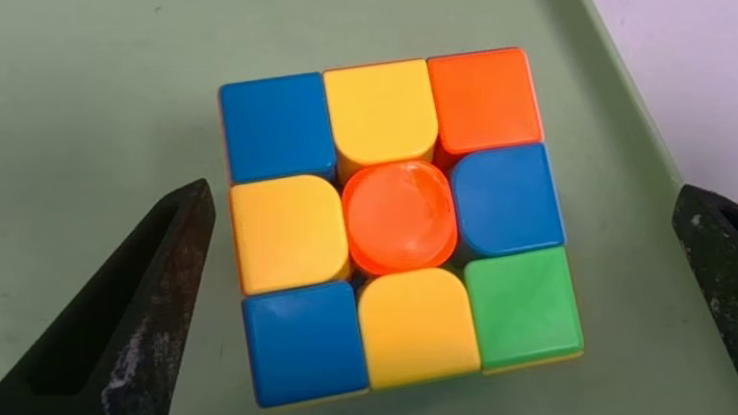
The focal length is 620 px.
[INFO] the multicoloured puzzle cube width (real) (centimetres): 5.5
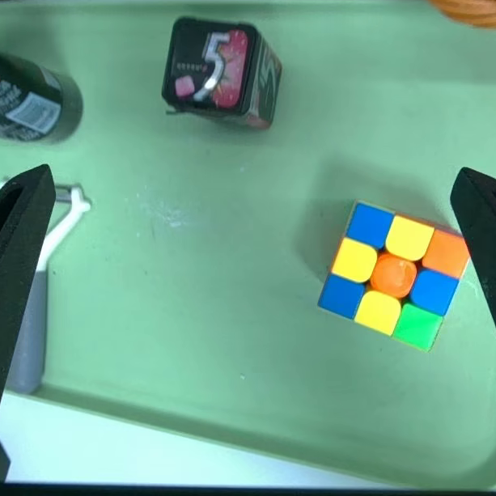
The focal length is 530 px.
[INFO] the cube at (400, 260) width (real) (centimetres): 5.6
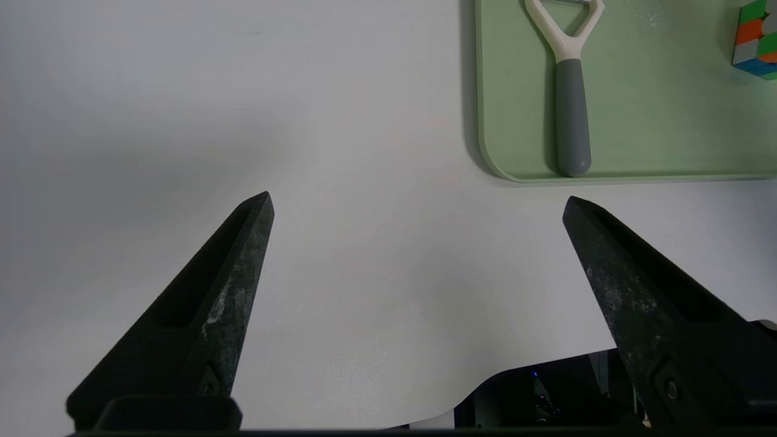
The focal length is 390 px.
[INFO] the peeler handle width (real) (centimetres): 2.2
